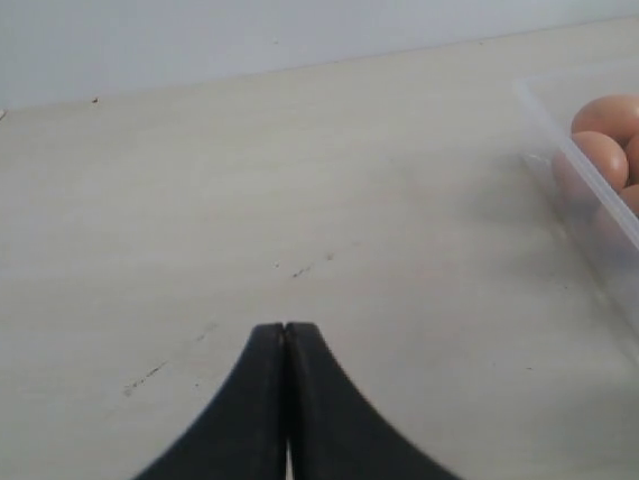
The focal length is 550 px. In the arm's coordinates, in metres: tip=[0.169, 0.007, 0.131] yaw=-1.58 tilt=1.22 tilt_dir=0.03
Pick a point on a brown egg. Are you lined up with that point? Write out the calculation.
Brown egg: pixel (612, 116)
Where the gripper would land if lowered straight down: below the picture
Gap right in the picture ~ 0.205 m
Gap up in the picture ~ 0.249 m
Picture right, in the arm's axes = (cos(yaw), sin(yaw)) = (cos(-1.58), sin(-1.58)) = (-0.009, -1.000)
Picture up, in the arm's axes = (-sin(yaw), cos(yaw)) = (1.000, -0.009)
Move = gap right * picture right + gap up * picture up = 0.205 * (-0.009, -1.000) + 0.249 * (1.000, -0.009) = (0.247, -0.207) m
New position = tip + move = (0.169, 0.007) + (0.247, -0.207) = (0.416, -0.200) m
Distance to move = sqrt(0.247**2 + (-0.207)**2) = 0.322 m
Lined up (within 0.02 m)? 0.322 >= 0.02, so no
